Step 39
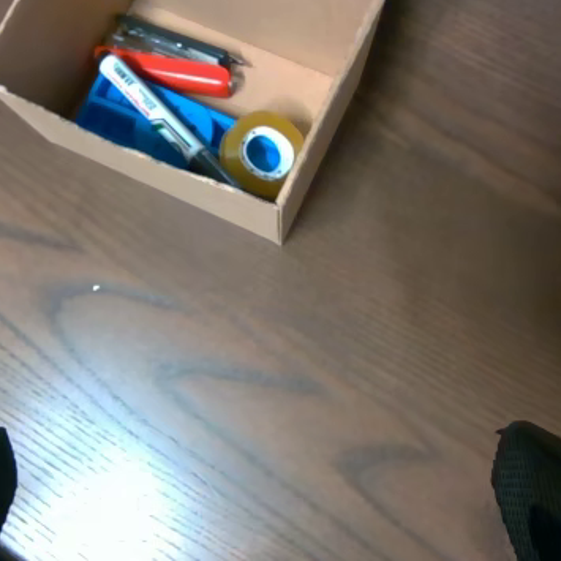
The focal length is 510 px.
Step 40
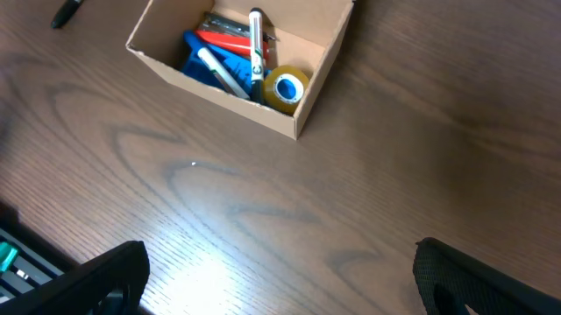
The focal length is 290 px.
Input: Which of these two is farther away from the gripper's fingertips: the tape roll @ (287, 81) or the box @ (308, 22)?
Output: the box
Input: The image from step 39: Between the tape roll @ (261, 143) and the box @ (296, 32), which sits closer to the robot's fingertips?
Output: the tape roll
